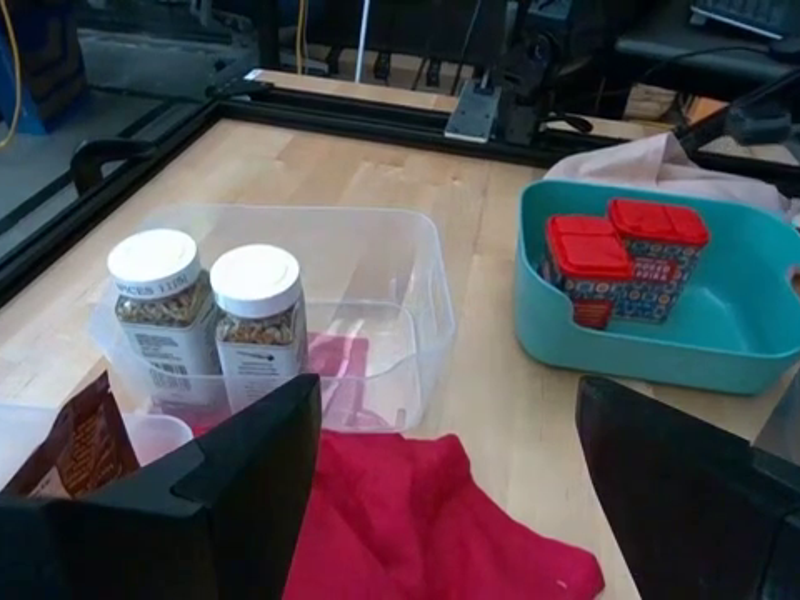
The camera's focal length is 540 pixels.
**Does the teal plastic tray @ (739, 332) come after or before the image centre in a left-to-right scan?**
after

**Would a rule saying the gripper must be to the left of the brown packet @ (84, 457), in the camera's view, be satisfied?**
no

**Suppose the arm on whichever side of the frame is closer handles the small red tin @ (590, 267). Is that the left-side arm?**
no

